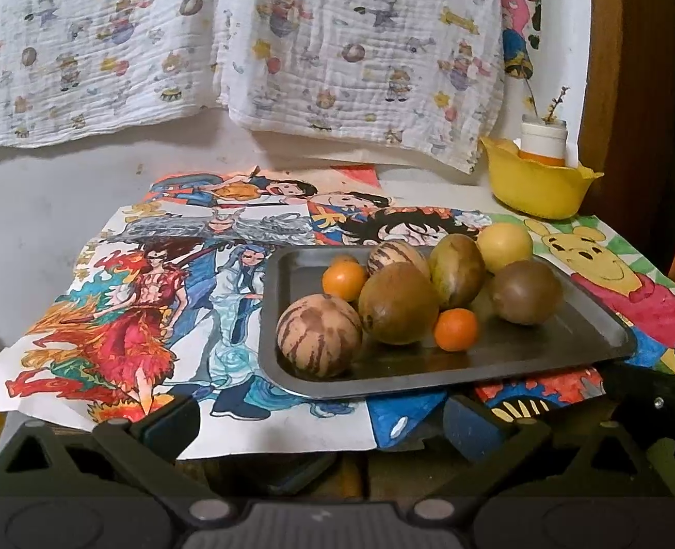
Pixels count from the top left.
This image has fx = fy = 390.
Query: quick check: the point at (x=105, y=230) or the point at (x=162, y=369) closer to cam?
Result: point at (x=162, y=369)
Query: quick check: the point at (x=637, y=232) or the point at (x=399, y=33) closer to cam?
Result: point at (x=399, y=33)
Query: quick check: the point at (x=171, y=77) or the point at (x=418, y=184) closer to cam?
Result: point at (x=171, y=77)
Query: How far into the scene is the point at (x=452, y=8), counting from the camera? Use cm.
Result: 49.7
Query: dist the point at (x=105, y=230) to the point at (x=399, y=33)? Use cm.
Result: 51.5
